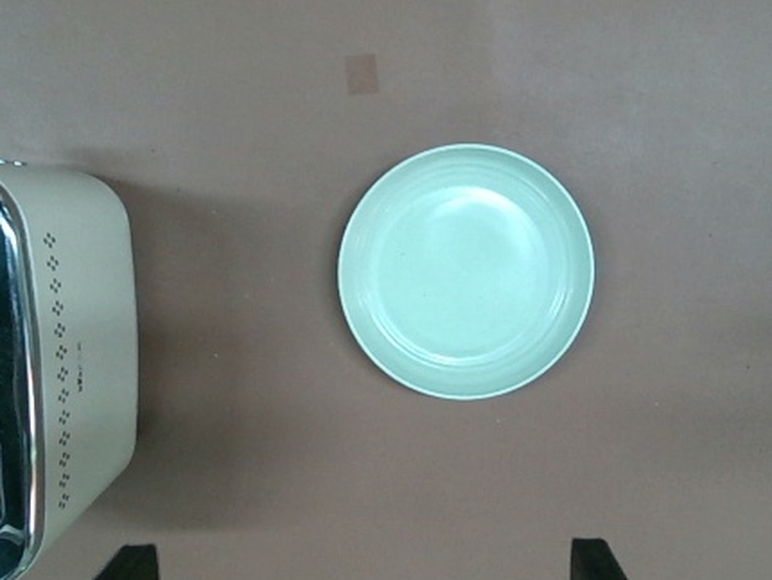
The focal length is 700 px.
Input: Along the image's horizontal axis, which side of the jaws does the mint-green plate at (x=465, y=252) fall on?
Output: Right.
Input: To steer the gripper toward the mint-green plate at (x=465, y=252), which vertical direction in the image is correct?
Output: Up.
